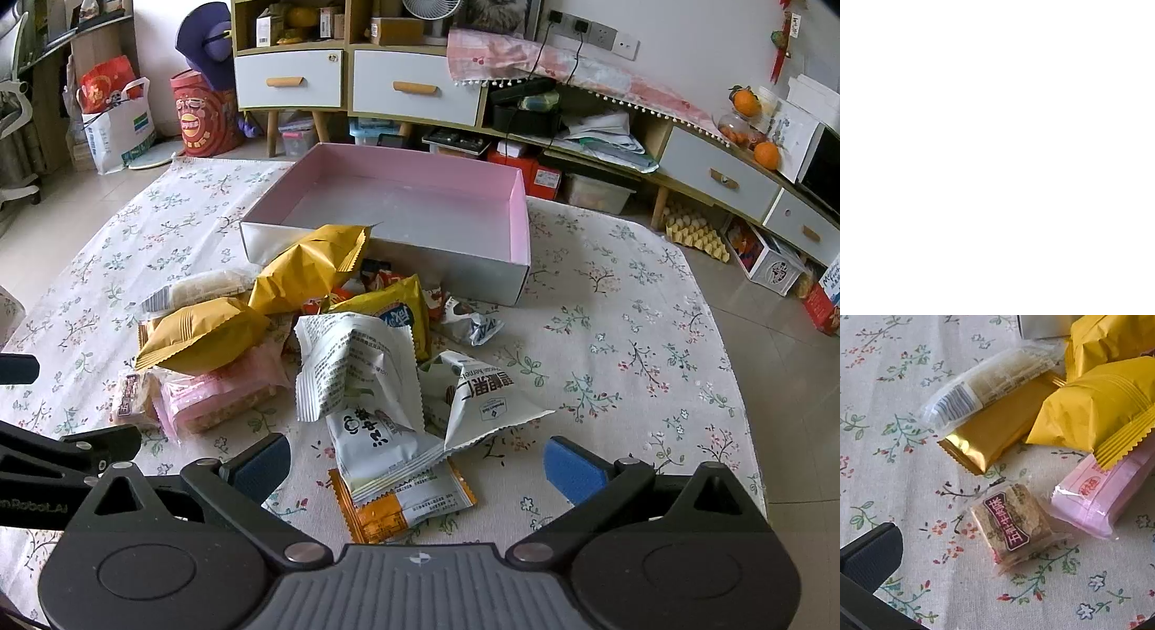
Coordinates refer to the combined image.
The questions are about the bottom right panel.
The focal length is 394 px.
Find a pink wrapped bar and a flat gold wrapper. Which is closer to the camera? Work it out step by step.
Pink wrapped bar: at (1109, 491), depth: about 20.6 cm
Flat gold wrapper: at (993, 430), depth: about 26.1 cm
Comparison: 20.6 < 26.1
Answer: pink wrapped bar
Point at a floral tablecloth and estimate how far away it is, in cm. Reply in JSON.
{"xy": [846, 362], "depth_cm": 33.7}
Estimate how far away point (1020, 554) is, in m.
0.20
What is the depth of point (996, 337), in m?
0.34
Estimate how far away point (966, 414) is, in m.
0.26
